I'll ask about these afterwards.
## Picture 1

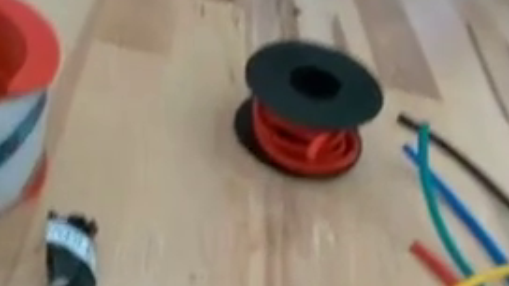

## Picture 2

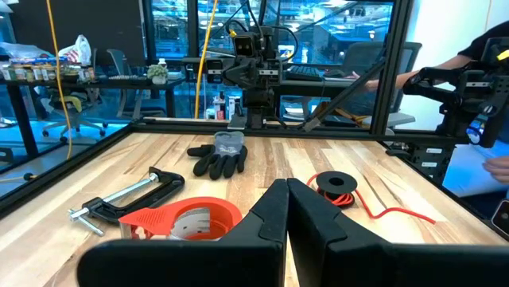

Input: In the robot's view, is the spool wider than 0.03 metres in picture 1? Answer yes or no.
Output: Yes.
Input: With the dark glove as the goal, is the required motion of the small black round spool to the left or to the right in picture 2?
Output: Left.
